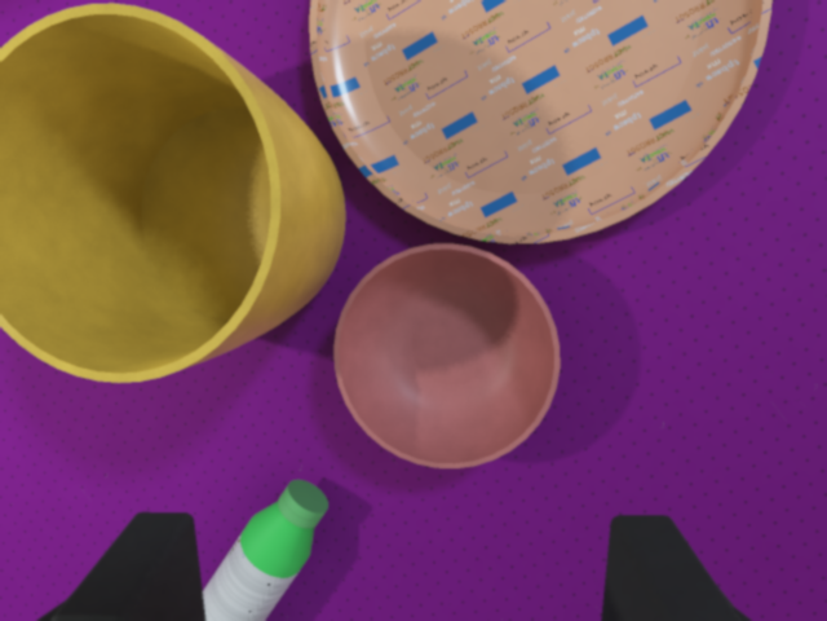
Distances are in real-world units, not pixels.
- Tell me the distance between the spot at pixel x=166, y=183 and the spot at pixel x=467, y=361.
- 23.6 cm.
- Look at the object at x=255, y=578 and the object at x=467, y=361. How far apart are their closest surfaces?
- 6.8 cm.
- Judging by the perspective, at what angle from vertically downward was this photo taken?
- 12°.
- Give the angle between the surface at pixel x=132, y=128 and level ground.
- 83°.
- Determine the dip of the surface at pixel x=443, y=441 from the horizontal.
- 61°.
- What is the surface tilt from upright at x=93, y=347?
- 1°.
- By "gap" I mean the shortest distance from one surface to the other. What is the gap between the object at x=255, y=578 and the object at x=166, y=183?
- 9.9 cm.
